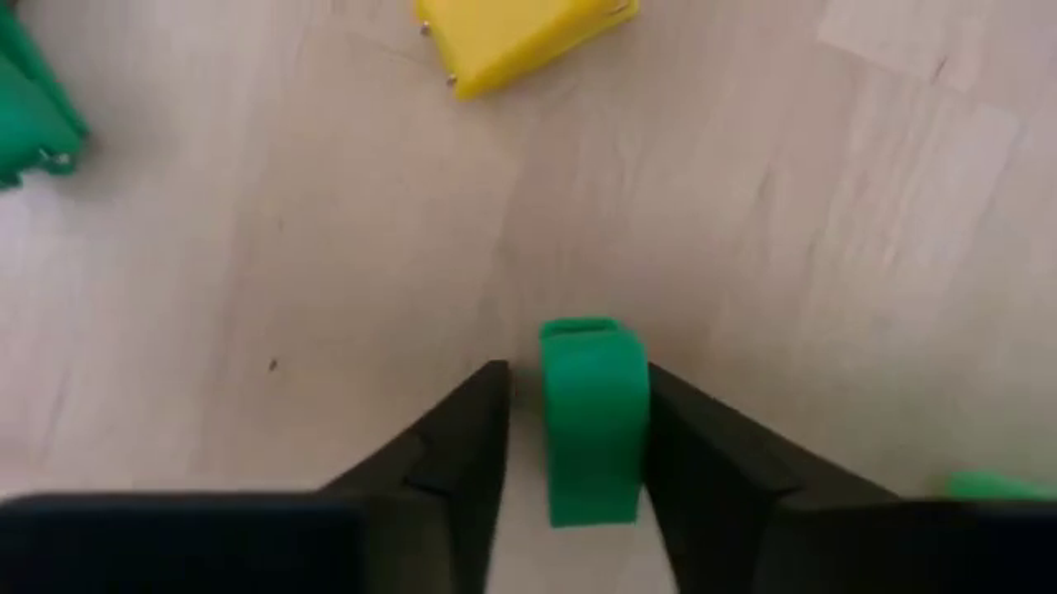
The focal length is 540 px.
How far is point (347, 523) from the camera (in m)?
0.03
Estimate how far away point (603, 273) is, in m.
0.10
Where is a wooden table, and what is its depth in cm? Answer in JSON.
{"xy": [248, 297], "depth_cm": 9.8}
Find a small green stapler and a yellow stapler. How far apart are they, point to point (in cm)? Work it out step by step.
Small green stapler: at (592, 421), depth ≈ 8.4 cm
Yellow stapler: at (521, 37), depth ≈ 8.6 cm
Difference across the image ≈ 6.3 cm
Depth difference = 8.6 − 8.4 = 0.2 cm
Distance = √(difference across the image² + depth difference²) = √(6.3² + 0.2²) = 6.3 cm
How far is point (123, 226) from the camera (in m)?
0.10
